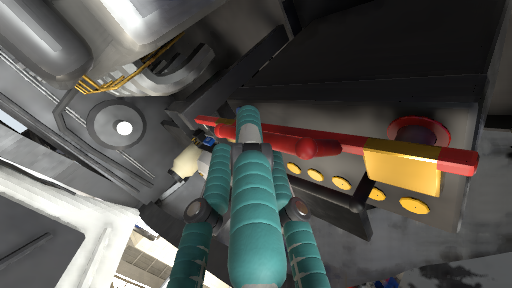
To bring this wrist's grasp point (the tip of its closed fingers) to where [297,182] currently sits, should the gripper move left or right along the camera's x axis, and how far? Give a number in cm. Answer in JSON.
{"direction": "right", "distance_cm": 4.2}

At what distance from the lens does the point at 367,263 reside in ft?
1.78

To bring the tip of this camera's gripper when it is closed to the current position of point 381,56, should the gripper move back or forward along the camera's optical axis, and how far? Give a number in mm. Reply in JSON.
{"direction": "forward", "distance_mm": 25}

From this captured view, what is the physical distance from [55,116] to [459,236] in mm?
1163

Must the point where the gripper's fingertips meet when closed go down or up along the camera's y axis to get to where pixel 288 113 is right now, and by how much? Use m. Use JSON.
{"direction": "up", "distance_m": 0.031}

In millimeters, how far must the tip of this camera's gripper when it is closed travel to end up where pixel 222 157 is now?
16

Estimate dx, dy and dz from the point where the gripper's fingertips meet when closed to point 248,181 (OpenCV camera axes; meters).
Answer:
(0.003, 0.007, -0.068)

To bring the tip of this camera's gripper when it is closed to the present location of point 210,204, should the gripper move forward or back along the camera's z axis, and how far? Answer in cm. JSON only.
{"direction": "back", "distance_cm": 2.6}

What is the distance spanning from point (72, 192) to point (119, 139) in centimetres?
25.4

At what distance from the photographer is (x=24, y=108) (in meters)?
0.69

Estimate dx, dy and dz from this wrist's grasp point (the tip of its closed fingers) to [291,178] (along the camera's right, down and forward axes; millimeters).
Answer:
(38, 27, 61)

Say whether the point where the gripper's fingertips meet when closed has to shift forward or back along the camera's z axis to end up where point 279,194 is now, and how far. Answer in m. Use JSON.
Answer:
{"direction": "back", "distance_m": 0.022}

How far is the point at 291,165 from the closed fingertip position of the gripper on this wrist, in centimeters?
13.0

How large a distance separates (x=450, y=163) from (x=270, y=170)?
78 millimetres

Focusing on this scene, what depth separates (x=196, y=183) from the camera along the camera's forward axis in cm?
119.9

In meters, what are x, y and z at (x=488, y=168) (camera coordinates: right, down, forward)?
(0.608, 0.064, 0.551)

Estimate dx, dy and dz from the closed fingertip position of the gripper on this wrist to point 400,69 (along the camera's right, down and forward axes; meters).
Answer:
(0.098, -0.052, 0.005)

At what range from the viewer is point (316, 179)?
23.7cm

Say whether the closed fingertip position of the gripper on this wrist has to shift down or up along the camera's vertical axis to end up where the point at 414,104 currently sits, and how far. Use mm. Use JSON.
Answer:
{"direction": "up", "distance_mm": 25}

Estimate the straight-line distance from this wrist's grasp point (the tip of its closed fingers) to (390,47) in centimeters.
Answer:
13.5
